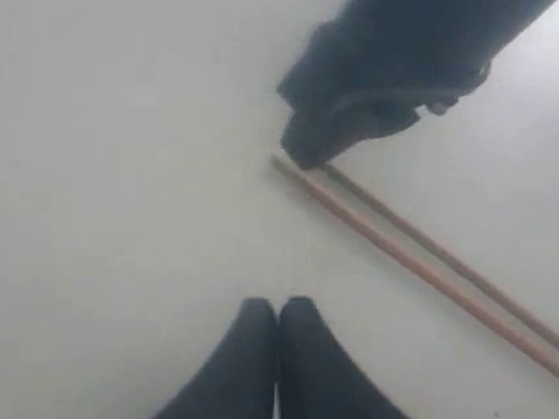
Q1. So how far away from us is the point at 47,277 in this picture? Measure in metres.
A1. 0.321 meters

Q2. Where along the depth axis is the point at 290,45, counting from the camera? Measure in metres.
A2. 0.439 meters

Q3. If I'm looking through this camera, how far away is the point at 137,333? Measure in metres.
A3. 0.309 meters

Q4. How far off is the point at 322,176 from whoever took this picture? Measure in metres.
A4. 0.373 meters

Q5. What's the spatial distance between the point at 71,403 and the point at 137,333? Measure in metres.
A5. 0.041 meters

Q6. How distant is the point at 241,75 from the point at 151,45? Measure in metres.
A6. 0.063 meters

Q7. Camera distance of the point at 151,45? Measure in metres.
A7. 0.424 meters

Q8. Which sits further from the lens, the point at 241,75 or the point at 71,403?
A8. the point at 241,75

